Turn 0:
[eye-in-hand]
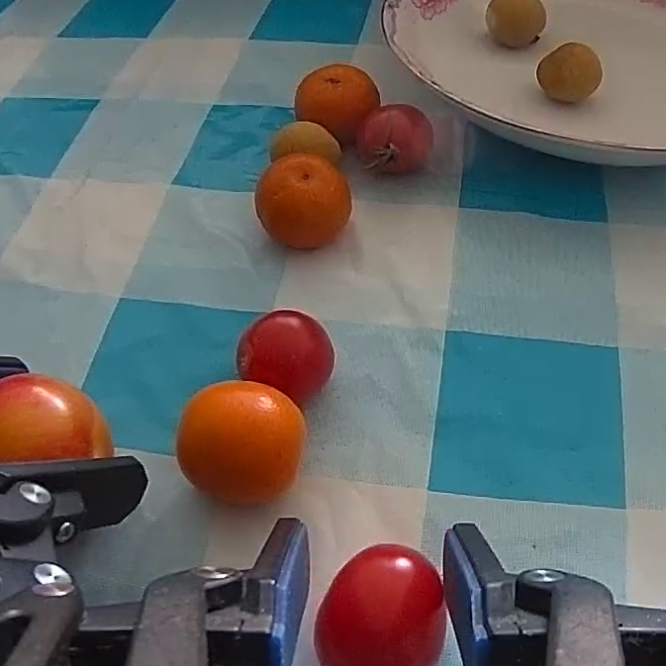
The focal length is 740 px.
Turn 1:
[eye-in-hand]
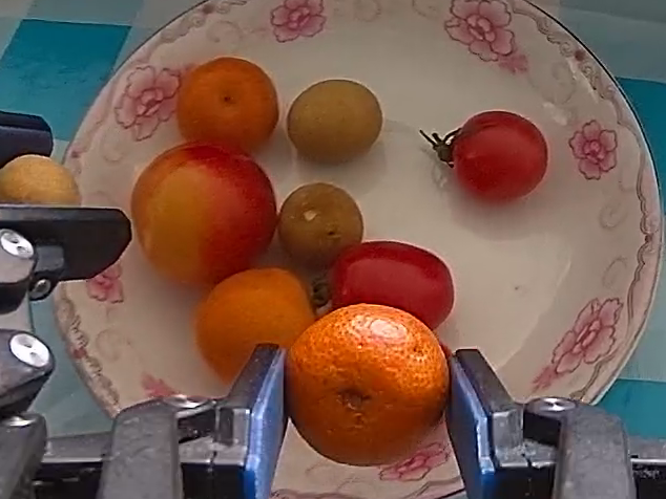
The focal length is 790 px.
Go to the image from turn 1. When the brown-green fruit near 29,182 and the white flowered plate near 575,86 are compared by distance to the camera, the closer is the brown-green fruit.
